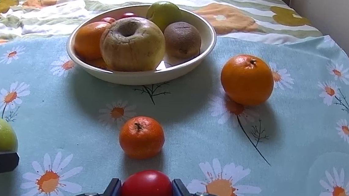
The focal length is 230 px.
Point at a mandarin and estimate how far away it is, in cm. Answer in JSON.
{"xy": [141, 137], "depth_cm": 18.8}
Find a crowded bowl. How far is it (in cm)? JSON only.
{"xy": [209, 43], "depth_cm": 26.6}
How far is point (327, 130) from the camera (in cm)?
20.9
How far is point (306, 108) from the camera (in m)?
0.232
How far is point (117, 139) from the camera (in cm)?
22.2
